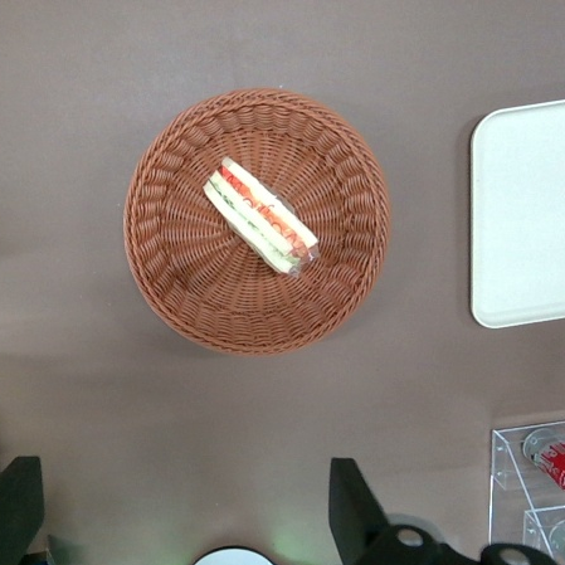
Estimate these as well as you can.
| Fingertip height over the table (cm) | 45 |
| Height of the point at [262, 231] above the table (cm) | 10 |
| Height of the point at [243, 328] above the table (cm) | 3 |
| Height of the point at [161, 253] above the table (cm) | 2 |
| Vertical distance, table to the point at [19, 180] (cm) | 0 |
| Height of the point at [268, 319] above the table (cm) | 2 |
